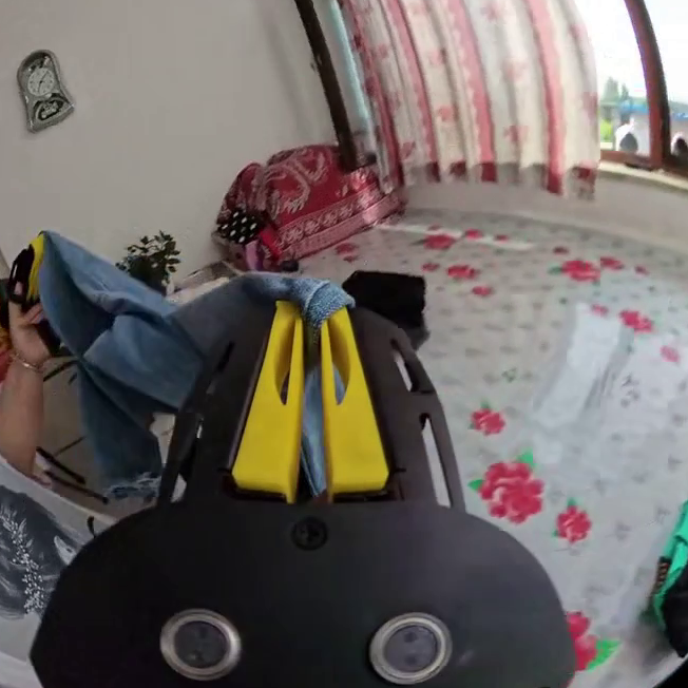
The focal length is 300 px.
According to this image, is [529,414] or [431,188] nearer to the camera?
[529,414]

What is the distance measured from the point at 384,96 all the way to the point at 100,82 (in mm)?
2038

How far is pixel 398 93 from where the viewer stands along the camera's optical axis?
159.0 cm

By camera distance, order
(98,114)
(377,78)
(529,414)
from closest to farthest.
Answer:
(529,414) < (98,114) < (377,78)

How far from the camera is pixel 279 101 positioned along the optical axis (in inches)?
71.43

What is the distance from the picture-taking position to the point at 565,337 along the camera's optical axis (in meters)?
0.914

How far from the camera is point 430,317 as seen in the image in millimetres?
1162

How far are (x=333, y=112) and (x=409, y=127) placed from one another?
55.2 cm

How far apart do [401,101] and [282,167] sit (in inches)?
38.84

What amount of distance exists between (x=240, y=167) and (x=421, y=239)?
145.2 centimetres

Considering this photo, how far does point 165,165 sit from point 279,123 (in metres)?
0.972

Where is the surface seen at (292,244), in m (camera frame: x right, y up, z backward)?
(-0.329, 0.648, -1.838)

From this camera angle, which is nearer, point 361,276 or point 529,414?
point 529,414

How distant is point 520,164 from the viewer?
54.46 inches

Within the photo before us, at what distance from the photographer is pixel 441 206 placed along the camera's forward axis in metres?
2.017

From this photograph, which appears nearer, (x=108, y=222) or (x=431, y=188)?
(x=108, y=222)

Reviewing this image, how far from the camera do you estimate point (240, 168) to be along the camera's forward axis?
1898 millimetres

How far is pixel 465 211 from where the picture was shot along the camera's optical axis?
6.206 feet

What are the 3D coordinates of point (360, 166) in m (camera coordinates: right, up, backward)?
(0.154, 1.313, -1.966)

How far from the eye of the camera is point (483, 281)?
1.289 metres

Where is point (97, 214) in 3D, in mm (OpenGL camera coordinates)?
(-1641, 832, -1411)

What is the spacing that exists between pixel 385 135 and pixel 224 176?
1265mm

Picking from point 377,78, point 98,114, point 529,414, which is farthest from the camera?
point 377,78
